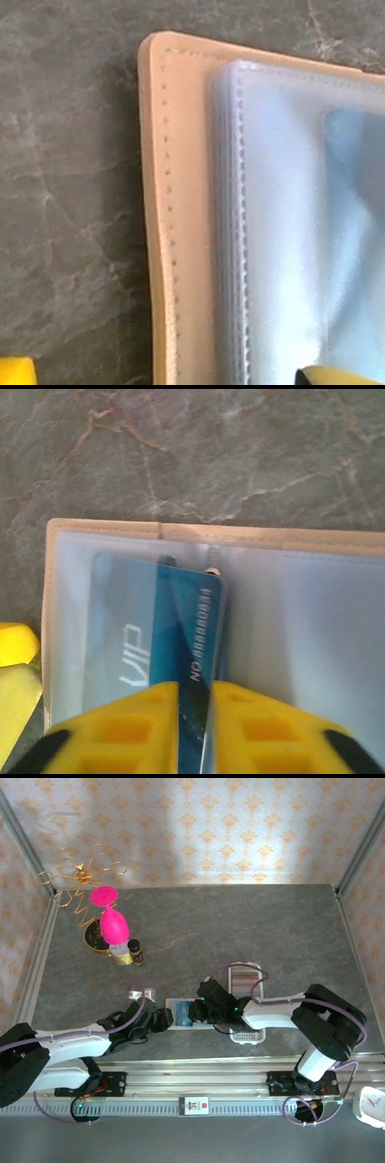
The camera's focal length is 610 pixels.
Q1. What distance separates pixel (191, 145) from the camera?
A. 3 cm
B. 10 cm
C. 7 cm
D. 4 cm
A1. B.

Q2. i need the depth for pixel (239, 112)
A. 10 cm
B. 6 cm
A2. A.

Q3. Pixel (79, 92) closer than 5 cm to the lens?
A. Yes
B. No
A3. B.

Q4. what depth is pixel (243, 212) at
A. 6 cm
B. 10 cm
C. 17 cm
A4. B.

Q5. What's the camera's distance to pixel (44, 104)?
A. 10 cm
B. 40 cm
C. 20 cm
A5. A.

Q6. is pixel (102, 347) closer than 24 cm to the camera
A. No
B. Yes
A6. B.

